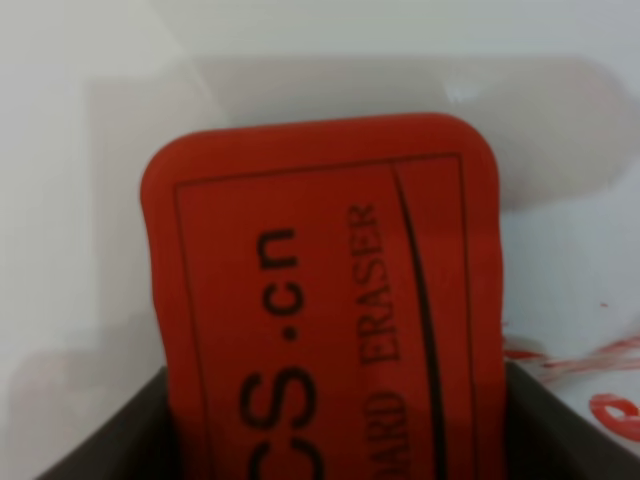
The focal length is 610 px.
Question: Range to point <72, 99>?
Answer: The camera is 11.0cm from point <72, 99>.

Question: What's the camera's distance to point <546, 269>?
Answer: Roughly 11.9cm from the viewpoint.

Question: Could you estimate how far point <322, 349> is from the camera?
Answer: I'd estimate 9.5cm.

